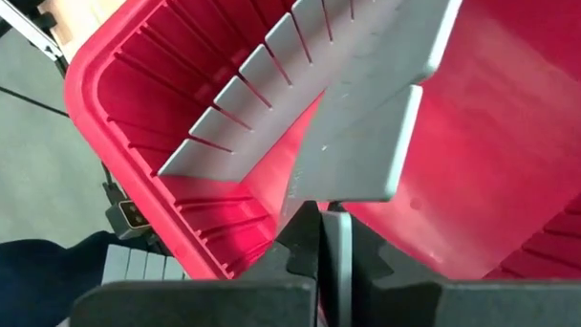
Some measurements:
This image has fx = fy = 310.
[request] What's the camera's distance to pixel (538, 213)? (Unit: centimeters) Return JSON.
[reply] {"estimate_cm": 28.0}
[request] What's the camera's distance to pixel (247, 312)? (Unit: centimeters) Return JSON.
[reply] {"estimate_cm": 3.5}
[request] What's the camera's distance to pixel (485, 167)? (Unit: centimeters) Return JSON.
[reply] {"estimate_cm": 29.1}
